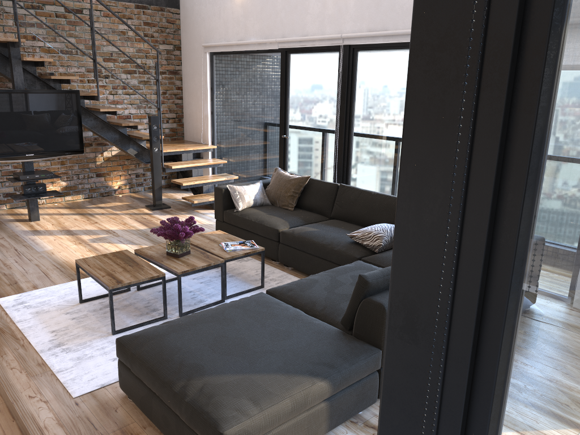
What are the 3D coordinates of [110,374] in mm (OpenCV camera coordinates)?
(-1039, 866, 2910)

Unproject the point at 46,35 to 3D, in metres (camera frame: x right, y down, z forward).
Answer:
(-2.65, -2.06, 5.46)

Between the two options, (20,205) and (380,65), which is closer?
(380,65)

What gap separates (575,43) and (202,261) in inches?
134

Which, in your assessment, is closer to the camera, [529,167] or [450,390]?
[529,167]

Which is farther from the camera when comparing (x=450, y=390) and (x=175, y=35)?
(x=175, y=35)

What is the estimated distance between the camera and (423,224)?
664 mm

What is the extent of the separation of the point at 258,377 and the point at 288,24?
4662 millimetres

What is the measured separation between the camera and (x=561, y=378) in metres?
0.60

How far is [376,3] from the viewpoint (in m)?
4.87

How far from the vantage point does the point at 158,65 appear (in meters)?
6.34

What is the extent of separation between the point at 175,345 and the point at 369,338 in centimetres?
100

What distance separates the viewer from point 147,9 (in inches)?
280

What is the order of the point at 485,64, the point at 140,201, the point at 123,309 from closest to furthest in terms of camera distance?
the point at 485,64
the point at 123,309
the point at 140,201

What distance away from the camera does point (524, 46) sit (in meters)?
0.55

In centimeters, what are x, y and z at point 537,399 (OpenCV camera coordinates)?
(31, 22, 63)

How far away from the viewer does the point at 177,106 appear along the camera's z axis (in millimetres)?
7745

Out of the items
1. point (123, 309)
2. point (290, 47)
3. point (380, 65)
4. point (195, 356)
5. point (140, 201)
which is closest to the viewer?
point (195, 356)

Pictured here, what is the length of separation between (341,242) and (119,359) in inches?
84.1

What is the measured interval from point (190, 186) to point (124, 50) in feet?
6.00

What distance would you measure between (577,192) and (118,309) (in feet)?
11.9

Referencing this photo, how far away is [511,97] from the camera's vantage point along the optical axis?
1.87 ft

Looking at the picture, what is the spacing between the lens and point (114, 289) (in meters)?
3.28
